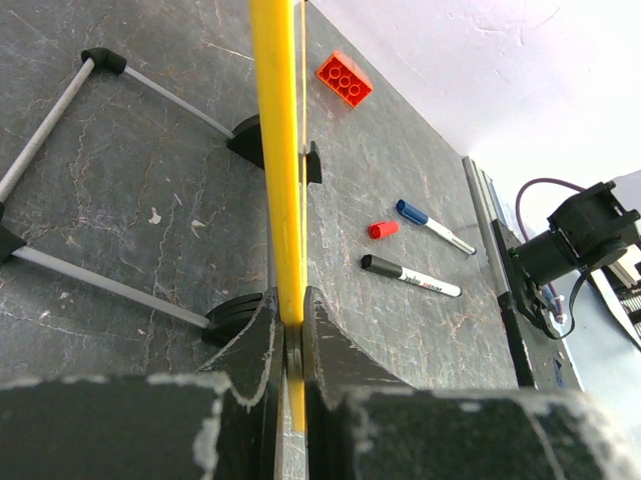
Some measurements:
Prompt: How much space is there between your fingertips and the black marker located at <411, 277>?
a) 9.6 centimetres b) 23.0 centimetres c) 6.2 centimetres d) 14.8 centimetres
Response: b

